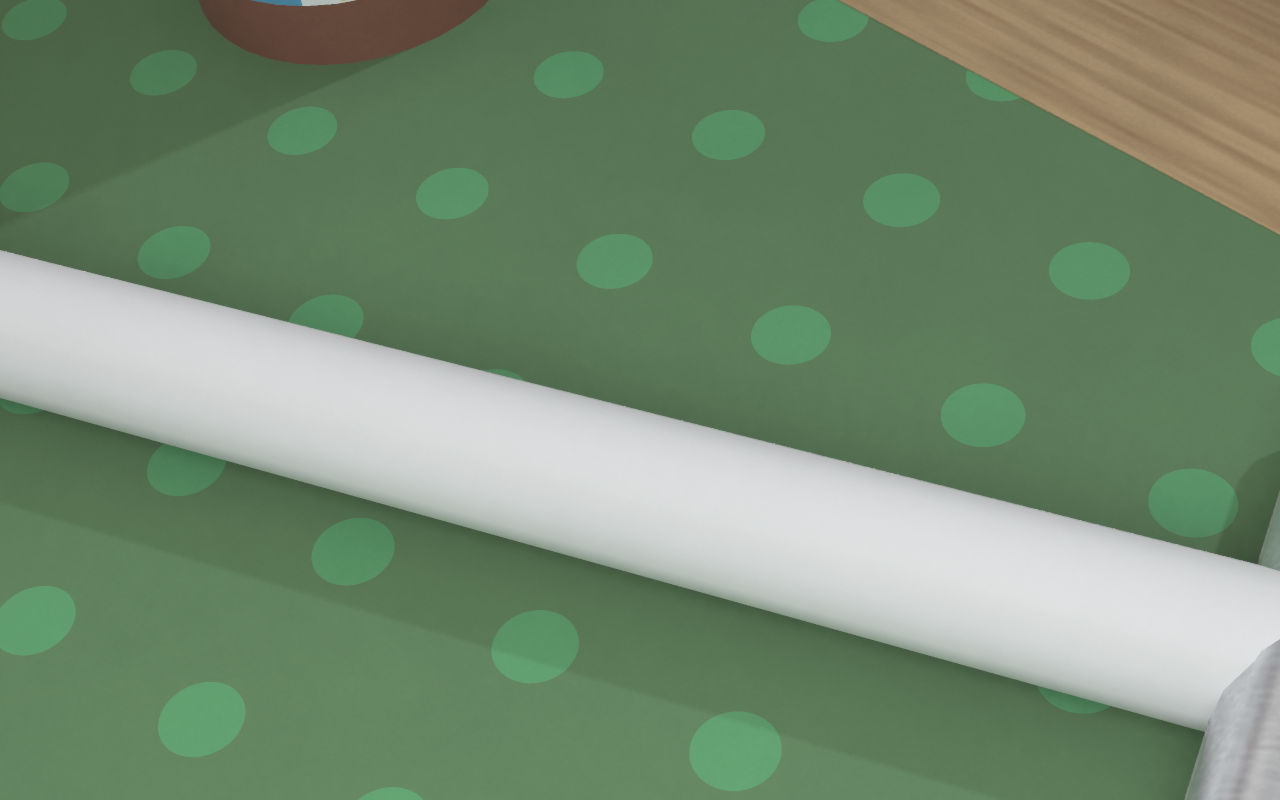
What is the depth value of the surface at (429, 9)? A rough figure will do.
17 inches.

Tell me the distance between the surface at (532, 377) and the surface at (936, 787). A rough figure will do.
4 inches.

Report the depth value at the surface at (523, 323). A rough figure will do.
16 inches.

How far into the scene is the surface at (391, 423), counting from the camera? A rough figure will do.
14 inches.

